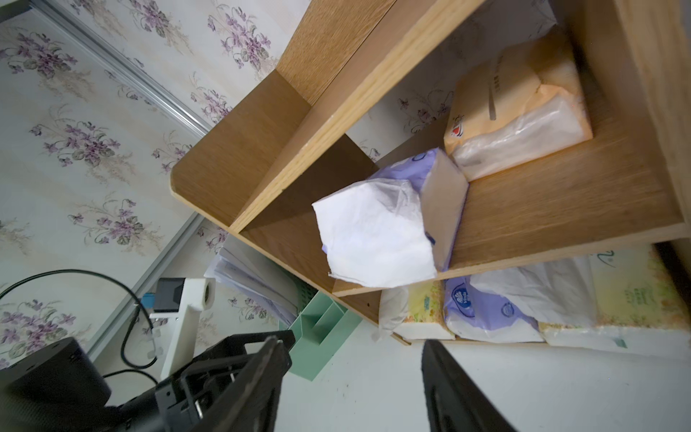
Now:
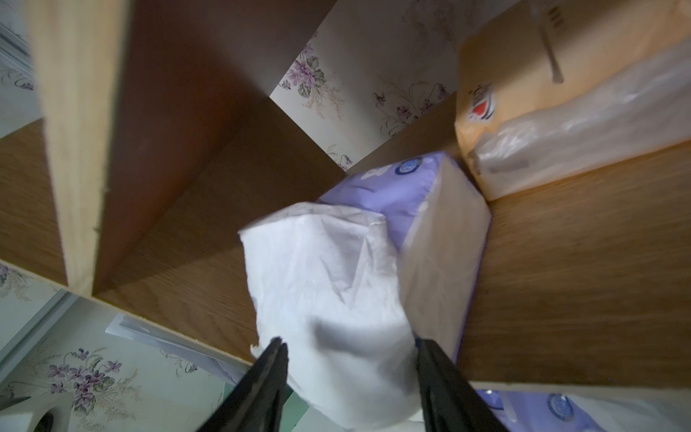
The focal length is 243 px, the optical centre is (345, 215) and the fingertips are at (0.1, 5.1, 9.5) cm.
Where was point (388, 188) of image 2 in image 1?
[408, 168]
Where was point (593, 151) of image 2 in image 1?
[510, 156]
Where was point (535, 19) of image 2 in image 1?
[489, 78]
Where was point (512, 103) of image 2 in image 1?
[470, 130]
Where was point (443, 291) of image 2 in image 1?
[442, 218]
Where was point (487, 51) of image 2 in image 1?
[466, 91]
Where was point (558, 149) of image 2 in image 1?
[493, 155]
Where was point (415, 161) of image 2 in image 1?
[423, 153]
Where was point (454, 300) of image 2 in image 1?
[448, 224]
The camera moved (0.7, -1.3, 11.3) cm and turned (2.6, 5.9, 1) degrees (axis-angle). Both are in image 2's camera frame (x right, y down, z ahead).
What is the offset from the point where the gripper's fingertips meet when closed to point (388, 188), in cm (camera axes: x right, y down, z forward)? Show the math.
In image 1: (408, 168)
Lens distortion: small, but non-square pixels can throw off triangulation
Depth by eye: about 12.9 cm
Right of the camera: about 2.2 cm
Down from the camera: about -1.3 cm
Offset = (right, down, depth) - fingertips = (2.2, -1.3, 12.9) - (0.1, 5.1, 9.5) = (2.1, -6.4, 3.4) cm
Is that point where the fingertips would close? no
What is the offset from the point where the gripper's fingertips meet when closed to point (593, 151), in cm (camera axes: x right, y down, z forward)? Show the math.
In image 1: (510, 156)
Lens distortion: small
Without the rotation = (510, 156) rotated by (-2.6, -5.9, -1) degrees = (473, 168)
Parallax in x = 473 - 593 = -120 px
Pixels from centre = 473 - 345 = 128 px
Depth = (focal length * move right - pixels from centre * move ahead) / parallax = (243 * 0.7 - 128 * 11.3) / (-120) = (170.1 - 1446.4) / (-120) = -1276.3 / (-120) = 10.6 cm
Right of the camera: about 10.8 cm
Down from the camera: about -2.6 cm
Offset = (right, down, depth) - fingertips = (10.8, -2.6, 10.6) - (0.1, 5.1, 9.5) = (10.7, -7.7, 1.1) cm
Is that point where the fingertips would close? no
